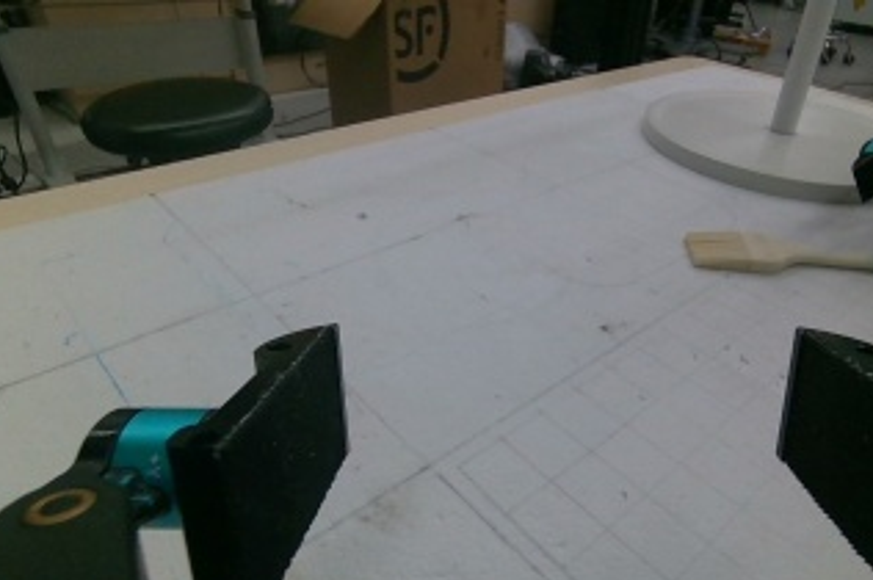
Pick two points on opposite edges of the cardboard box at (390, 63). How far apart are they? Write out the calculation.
Actual size ≈ 55.0 cm
Edge pixels: (327, 63), (501, 63)
Apparent size = 501 - 327 = 174 px
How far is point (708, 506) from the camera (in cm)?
19.1
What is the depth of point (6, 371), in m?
0.219
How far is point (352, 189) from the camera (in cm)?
35.8
